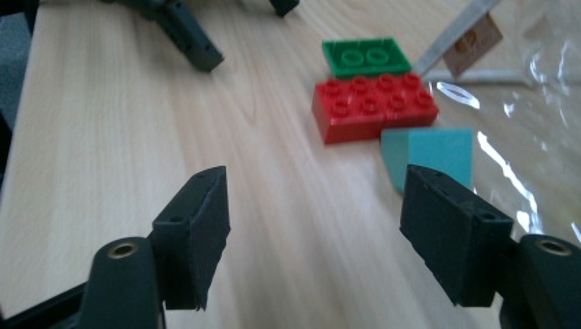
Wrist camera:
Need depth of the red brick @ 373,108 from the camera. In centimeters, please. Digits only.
16
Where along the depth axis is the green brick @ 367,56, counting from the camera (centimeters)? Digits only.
18
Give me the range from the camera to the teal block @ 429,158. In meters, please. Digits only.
0.14
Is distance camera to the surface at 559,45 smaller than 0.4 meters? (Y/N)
Y.
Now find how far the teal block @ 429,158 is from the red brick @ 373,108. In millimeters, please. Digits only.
39
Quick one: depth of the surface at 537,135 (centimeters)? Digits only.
18
